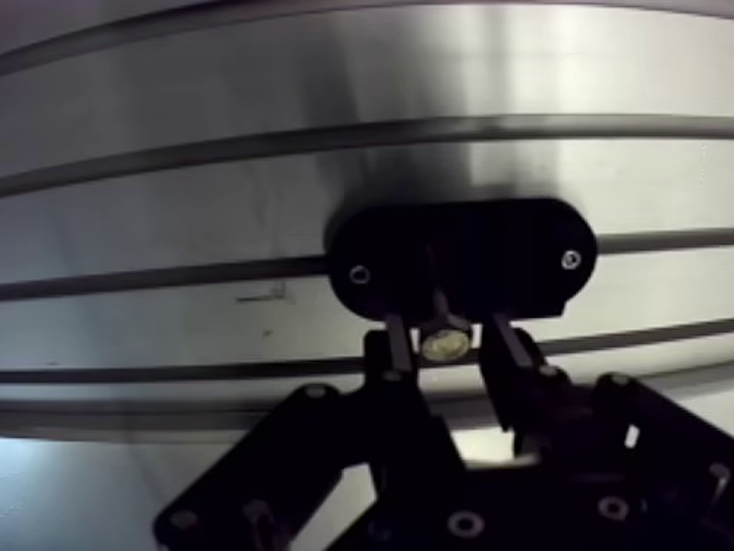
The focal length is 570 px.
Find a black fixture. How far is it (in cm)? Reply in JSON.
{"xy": [522, 252], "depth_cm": 20.0}
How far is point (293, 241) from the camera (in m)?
0.213
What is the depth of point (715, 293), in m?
0.223
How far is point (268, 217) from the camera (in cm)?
20.9
